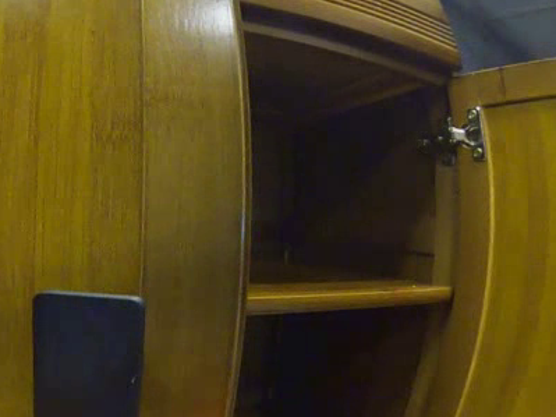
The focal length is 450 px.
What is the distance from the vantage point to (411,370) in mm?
432

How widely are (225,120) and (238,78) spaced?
1.9 cm

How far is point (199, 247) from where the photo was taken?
15.7 centimetres

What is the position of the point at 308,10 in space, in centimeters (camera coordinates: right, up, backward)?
(4.1, 17.6, -33.2)

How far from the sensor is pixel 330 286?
383mm

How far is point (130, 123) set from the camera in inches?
6.71

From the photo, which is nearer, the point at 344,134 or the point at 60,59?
the point at 60,59

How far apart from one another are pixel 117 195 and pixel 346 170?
1.517 ft

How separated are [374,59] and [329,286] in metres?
0.23

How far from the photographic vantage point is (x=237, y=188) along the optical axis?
0.16 meters

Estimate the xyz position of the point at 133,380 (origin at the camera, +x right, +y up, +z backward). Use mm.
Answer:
(-34, -49, -99)

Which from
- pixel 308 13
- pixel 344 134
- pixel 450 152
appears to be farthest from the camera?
pixel 344 134

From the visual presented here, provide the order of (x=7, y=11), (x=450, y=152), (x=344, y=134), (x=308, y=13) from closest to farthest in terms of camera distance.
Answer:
(x=7, y=11)
(x=308, y=13)
(x=450, y=152)
(x=344, y=134)

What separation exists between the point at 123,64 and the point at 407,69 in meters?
0.31

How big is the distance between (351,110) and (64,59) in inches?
18.13

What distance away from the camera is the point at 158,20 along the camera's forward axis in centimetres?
16.3

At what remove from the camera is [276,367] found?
664mm

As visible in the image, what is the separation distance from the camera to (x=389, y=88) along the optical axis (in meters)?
0.46

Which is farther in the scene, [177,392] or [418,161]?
[418,161]

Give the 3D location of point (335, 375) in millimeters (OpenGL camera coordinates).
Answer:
(89, -232, -540)

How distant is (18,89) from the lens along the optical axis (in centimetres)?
16.7

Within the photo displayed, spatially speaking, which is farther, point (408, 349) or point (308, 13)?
point (408, 349)

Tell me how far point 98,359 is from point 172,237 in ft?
0.22
